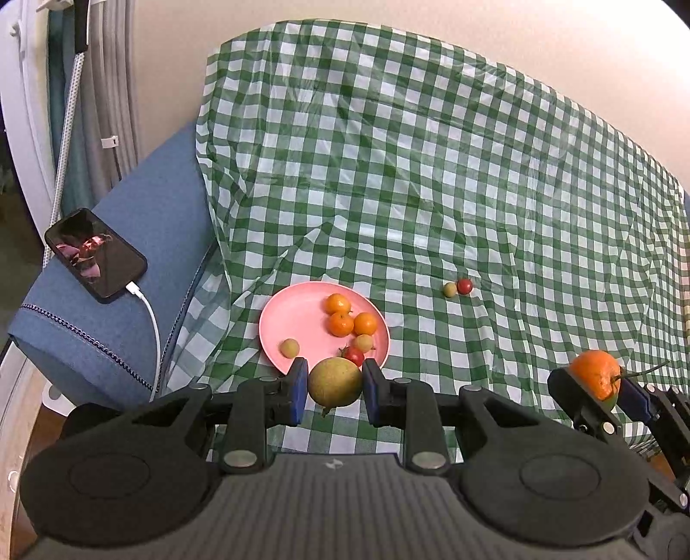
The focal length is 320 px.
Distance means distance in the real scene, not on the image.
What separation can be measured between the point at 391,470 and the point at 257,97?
72.1 cm

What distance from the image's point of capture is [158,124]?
0.860 metres

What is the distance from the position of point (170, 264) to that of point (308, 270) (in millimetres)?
263

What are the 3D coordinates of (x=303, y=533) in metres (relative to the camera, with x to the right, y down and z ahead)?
(-0.005, 0.039, 0.040)

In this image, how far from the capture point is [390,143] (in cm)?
66.4

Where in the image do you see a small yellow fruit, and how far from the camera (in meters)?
[450, 288], 0.596 meters

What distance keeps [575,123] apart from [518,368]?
717 mm

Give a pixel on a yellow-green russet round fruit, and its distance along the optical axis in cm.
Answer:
(334, 382), 12.3 cm

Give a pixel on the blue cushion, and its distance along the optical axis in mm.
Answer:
(161,237), 382 mm

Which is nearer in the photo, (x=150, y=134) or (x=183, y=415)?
(x=183, y=415)

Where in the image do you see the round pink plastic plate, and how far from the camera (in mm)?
(293, 318), 498 mm

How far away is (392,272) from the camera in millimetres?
625

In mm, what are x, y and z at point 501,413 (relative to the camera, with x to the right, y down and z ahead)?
(49, 38, 82)

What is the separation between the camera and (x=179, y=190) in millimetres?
445

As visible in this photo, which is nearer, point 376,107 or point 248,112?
point 248,112

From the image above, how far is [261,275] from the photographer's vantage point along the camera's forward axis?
0.553 metres

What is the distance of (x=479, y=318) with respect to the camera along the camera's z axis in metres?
0.568

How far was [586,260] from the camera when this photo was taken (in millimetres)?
660

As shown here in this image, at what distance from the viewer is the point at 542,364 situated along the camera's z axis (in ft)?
1.697

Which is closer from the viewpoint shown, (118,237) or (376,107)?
(118,237)

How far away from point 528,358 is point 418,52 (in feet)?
2.320
